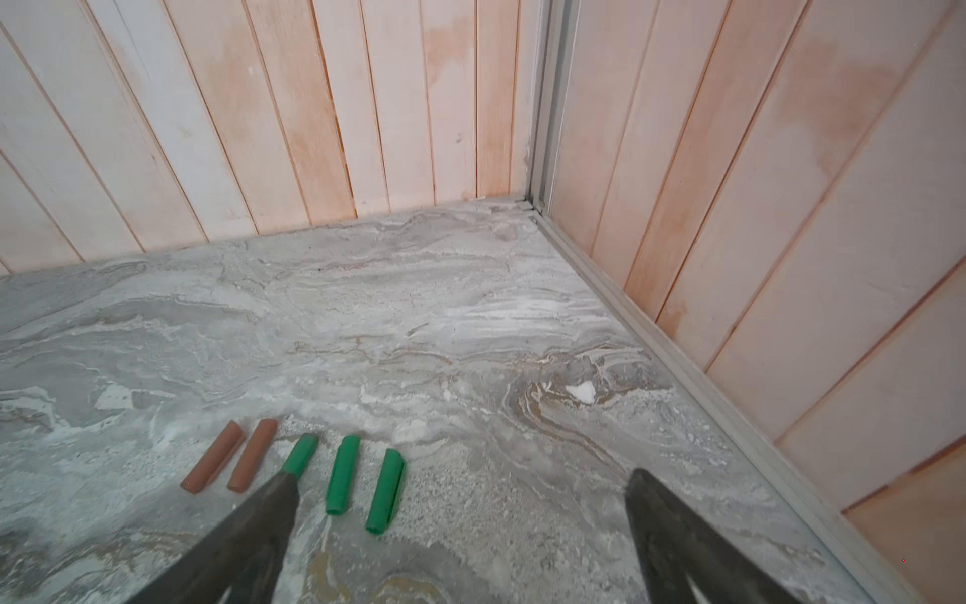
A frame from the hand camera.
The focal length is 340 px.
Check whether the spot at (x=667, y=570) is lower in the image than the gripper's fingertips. Yes.
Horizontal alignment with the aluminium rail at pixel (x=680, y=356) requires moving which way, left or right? Right.
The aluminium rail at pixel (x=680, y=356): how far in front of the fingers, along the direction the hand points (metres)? 0.183 m.
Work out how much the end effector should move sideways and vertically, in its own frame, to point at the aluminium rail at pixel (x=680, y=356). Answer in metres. Right 0.189 m, down 0.087 m.
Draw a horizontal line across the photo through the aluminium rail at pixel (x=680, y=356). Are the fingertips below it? Yes.
